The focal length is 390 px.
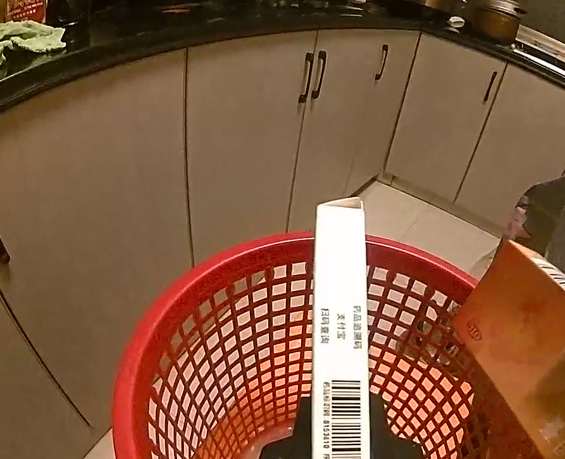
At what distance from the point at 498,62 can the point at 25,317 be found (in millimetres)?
1597

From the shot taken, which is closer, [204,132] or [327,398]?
[327,398]

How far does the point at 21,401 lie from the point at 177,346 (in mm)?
557

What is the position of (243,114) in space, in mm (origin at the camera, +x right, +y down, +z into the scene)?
(-85, -240, 781)

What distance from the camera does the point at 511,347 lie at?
0.121 meters

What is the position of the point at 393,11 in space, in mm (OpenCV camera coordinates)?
(389, -881, 1321)

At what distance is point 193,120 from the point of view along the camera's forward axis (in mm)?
670

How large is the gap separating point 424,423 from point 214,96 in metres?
0.637

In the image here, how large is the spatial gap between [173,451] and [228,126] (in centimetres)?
67.8

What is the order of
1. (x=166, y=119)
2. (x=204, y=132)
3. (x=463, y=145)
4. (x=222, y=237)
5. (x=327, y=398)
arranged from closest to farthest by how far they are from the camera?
(x=327, y=398)
(x=166, y=119)
(x=204, y=132)
(x=222, y=237)
(x=463, y=145)

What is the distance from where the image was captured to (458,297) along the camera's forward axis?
209 millimetres

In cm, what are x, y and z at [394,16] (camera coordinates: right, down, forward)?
(35.4, -77.4, 119.5)

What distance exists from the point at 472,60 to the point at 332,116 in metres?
0.686

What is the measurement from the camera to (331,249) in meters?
0.104

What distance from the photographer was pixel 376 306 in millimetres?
247

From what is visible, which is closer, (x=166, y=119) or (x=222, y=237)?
(x=166, y=119)

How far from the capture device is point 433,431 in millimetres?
218

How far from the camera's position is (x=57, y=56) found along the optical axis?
0.400 meters

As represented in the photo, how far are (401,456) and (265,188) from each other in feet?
3.039

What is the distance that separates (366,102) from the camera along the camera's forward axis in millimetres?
1263

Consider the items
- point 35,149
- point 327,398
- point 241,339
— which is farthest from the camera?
point 35,149

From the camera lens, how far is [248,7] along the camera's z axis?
0.742 m

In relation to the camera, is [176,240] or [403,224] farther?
[403,224]
